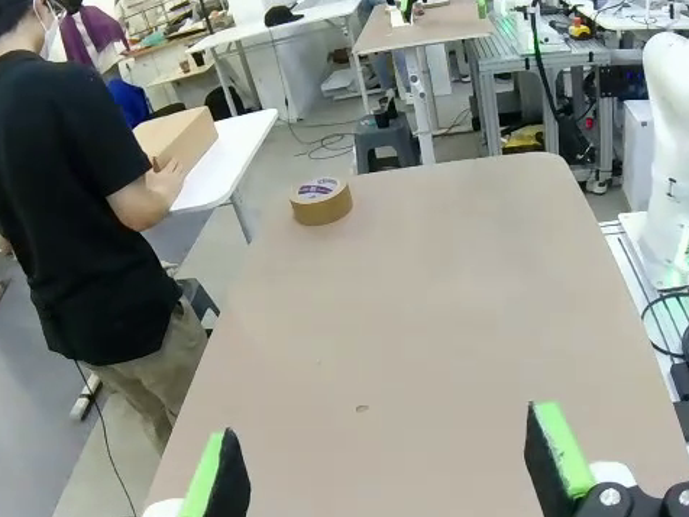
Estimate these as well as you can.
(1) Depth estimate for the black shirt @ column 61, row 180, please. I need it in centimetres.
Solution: 73.7 centimetres
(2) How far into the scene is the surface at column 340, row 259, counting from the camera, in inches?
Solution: 32.8 inches
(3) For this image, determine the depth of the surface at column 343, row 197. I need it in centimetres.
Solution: 92.6 centimetres
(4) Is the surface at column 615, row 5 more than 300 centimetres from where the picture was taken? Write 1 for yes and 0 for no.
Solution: 0
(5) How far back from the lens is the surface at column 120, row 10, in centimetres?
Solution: 412.1 centimetres
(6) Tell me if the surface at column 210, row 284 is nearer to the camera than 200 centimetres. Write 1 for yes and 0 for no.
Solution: 0
